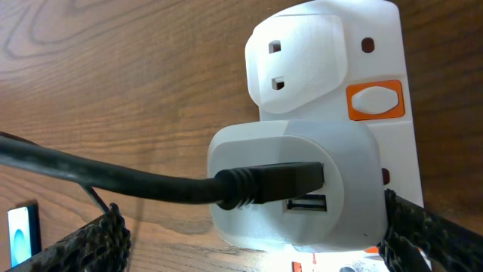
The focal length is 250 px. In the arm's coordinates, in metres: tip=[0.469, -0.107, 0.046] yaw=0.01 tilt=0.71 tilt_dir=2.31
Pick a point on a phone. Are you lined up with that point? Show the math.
Phone: at (24, 227)
Spot straight below the gripper: (238, 224)
Gap right in the image: about -0.345 m
Gap up in the image: about -0.069 m
Image right, in the arm's axes = (cos(yaw), sin(yaw)) = (cos(0.01), sin(0.01)) = (1.000, 0.010)
Image up, in the arm's axes = (-sin(yaw), cos(yaw)) = (-0.010, 1.000)
Move = gap right * image right + gap up * image up = -0.345 * (1.000, 0.010) + (-0.069) * (-0.010, 1.000) = (-0.344, -0.072) m
Goal = tip + move = (0.469, -0.107) + (-0.344, -0.072) = (0.125, -0.179) m
Distance to move = sqrt((-0.344)^2 + (-0.072)^2) = 0.351 m
Lined up (within 0.02 m)? 0.351 >= 0.02, so no
